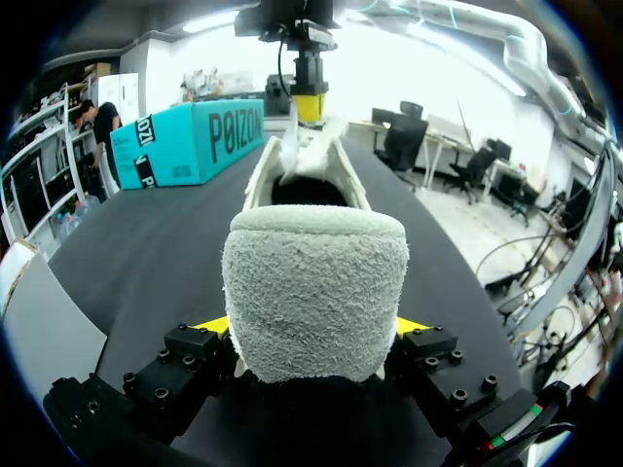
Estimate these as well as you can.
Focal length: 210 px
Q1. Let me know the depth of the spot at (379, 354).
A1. Approx. 0.06 metres.

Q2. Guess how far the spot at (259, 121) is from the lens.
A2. Approx. 0.56 metres.

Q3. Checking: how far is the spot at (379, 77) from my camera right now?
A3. Approx. 2.22 metres.

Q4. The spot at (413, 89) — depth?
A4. Approx. 2.29 metres.

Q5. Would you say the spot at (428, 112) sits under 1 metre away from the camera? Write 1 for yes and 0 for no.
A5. 0

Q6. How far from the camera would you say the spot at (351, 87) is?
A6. Approx. 2.34 metres.

